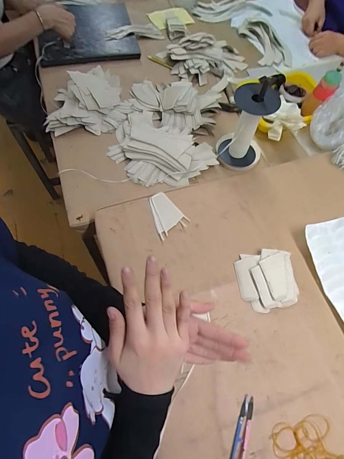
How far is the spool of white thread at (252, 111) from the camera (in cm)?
61.0
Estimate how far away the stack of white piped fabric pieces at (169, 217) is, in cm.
59.2
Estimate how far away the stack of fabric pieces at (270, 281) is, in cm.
53.2
